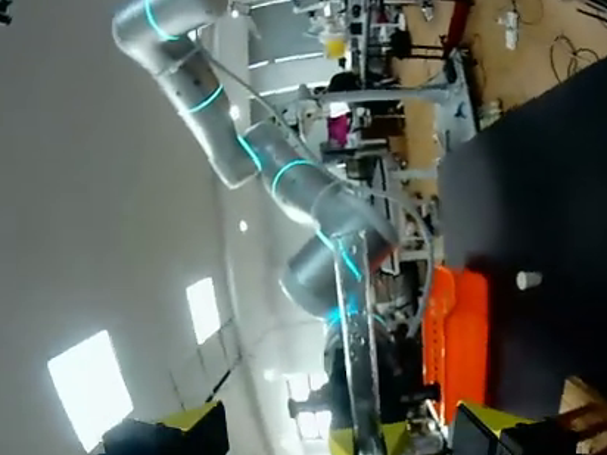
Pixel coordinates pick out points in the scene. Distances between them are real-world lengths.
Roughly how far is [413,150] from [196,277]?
10.475 ft

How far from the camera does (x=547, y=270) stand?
279mm

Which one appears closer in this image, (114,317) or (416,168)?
(114,317)

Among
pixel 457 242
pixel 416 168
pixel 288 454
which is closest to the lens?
pixel 457 242

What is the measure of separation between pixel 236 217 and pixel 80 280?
2919mm

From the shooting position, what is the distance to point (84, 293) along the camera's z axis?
65.78 inches

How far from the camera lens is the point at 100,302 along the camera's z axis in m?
1.803

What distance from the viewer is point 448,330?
1.436ft

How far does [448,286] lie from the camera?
562 millimetres

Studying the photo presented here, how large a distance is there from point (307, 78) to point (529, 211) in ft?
19.490

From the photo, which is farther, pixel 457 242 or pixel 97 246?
pixel 97 246

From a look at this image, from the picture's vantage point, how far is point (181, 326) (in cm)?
277.1

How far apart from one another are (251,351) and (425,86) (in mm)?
3879

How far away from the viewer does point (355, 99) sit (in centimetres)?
230.7

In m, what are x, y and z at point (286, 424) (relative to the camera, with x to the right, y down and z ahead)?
(-0.391, 3.552, 4.888)

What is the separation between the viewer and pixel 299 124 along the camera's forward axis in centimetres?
232.4

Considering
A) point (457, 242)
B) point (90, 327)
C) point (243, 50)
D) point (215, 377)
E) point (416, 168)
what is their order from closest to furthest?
point (457, 242), point (90, 327), point (215, 377), point (416, 168), point (243, 50)

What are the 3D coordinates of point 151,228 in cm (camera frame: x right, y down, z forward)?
(-136.3, -4.3, 258.1)

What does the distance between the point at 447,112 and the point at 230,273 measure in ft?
10.236

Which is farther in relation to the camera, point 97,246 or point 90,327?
point 97,246

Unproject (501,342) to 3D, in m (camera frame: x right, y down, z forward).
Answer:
(0.310, 0.169, 0.395)

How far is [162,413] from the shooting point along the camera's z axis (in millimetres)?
2071

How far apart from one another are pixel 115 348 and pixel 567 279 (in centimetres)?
239.6
